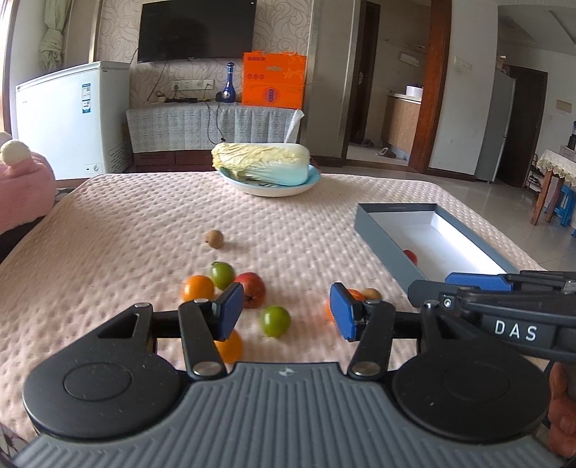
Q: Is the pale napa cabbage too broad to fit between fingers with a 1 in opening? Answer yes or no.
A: yes
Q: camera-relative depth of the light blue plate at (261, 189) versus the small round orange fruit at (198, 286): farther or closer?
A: farther
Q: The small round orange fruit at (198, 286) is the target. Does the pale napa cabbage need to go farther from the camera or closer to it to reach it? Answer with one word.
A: closer
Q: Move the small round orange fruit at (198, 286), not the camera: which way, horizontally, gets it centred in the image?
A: right
